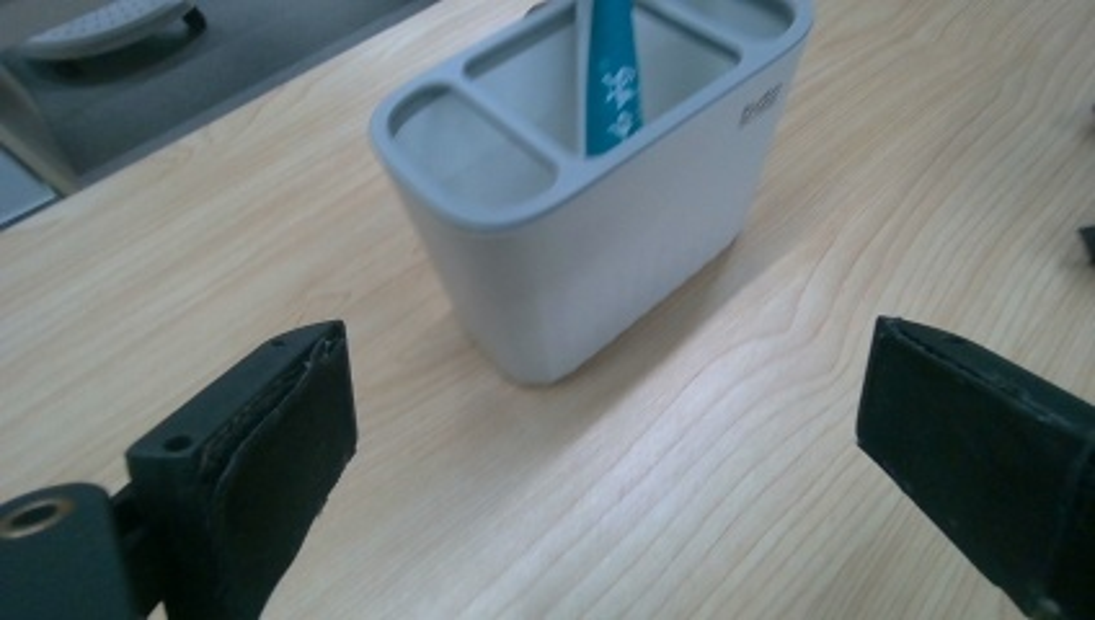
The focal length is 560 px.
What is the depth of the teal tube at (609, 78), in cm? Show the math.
Real span ≈ 1.8 cm
Opposite edges: (587, 78), (639, 78)
Span in the image = 639 − 587 = 52 px
Depth = focal length × real span ÷ span in the image = 560 × 1.8 ÷ 52 = 19.4 cm
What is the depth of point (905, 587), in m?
0.193
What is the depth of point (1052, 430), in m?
0.062
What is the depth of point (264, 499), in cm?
6.8
